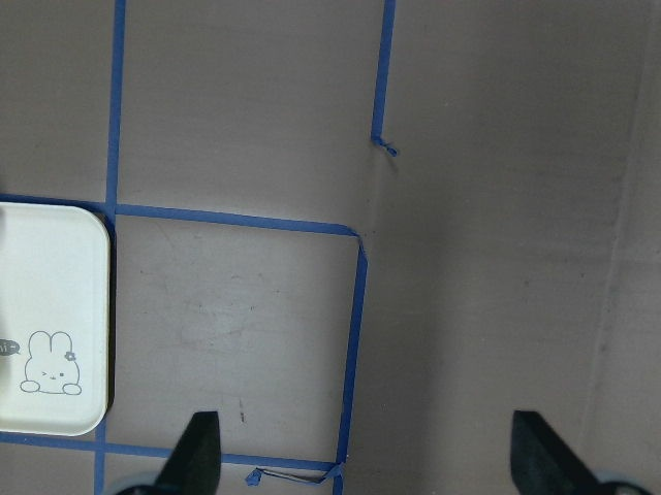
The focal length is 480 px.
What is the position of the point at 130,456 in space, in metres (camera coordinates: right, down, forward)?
(-0.203, 0.208, 0.480)

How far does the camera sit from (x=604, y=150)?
1.478 ft

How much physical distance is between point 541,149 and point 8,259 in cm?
51.5

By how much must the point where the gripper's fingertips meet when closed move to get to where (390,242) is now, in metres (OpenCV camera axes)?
(0.043, -0.064, 0.298)

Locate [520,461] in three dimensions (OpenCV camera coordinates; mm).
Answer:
(55, 62, 140)

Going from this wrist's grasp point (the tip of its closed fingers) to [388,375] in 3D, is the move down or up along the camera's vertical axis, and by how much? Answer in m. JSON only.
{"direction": "down", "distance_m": 0.068}

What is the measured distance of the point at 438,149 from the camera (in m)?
0.448

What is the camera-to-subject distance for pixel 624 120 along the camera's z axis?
44.8cm

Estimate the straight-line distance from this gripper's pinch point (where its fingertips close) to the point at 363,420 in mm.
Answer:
339

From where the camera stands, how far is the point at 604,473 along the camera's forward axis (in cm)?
48.9

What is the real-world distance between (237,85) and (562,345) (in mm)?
401

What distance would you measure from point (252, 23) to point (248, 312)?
0.269 m

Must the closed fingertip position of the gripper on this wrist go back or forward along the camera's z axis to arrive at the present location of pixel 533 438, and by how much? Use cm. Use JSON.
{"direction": "back", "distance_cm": 3.0}

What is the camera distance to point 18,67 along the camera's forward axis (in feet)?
1.429

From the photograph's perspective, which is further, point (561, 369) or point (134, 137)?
point (561, 369)

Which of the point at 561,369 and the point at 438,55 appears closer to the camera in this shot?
the point at 438,55

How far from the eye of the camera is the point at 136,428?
47.7cm

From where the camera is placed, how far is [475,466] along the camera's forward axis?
487mm

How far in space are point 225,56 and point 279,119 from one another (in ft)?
0.242

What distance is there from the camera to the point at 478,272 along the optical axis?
1.519 feet

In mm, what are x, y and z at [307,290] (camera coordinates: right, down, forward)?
(-25, 40, 463)

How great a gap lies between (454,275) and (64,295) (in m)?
0.376

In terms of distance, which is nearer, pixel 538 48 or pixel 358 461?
pixel 538 48

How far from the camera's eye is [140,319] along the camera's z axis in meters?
0.464

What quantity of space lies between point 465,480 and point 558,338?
0.565ft
